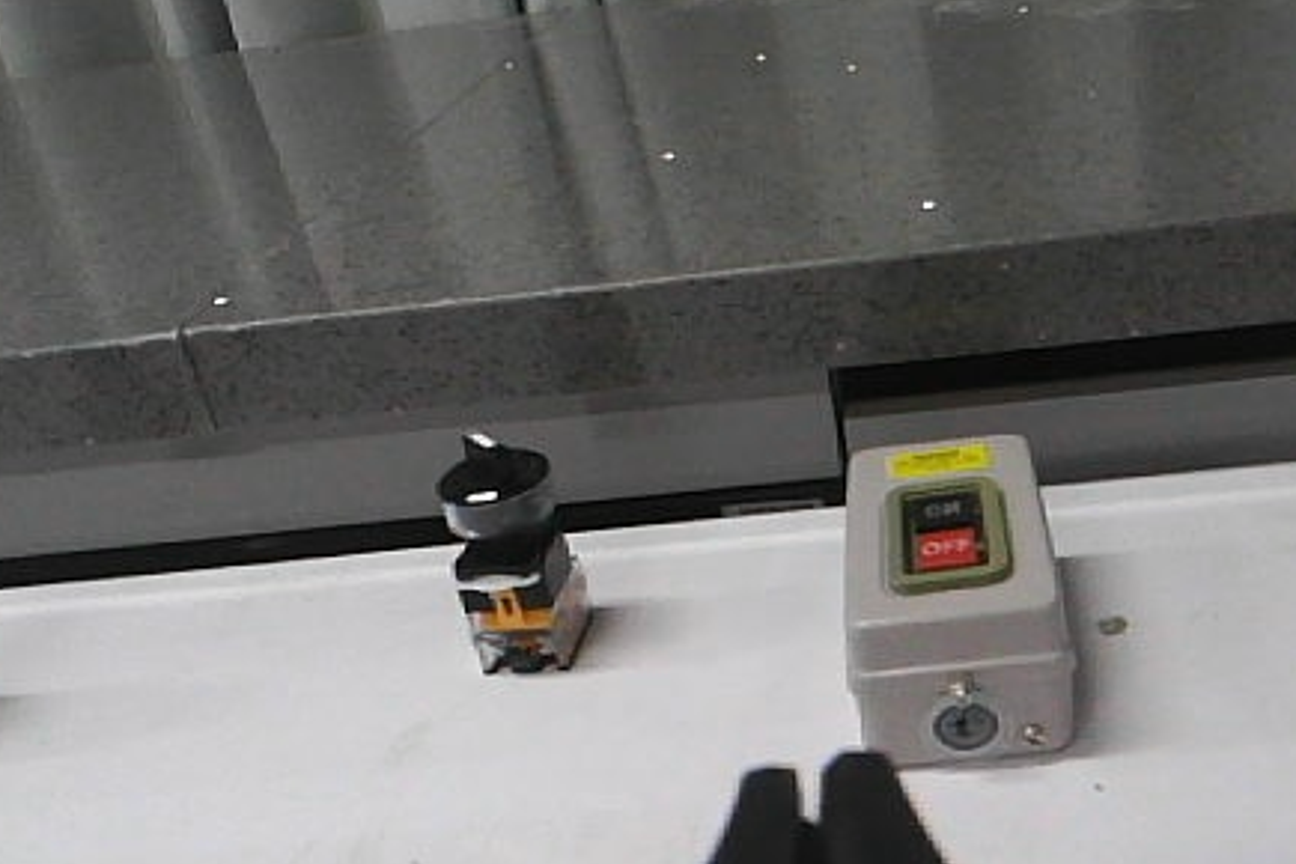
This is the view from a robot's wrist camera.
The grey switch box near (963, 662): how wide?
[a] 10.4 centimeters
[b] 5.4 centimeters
b
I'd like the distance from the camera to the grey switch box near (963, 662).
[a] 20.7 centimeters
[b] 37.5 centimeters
b
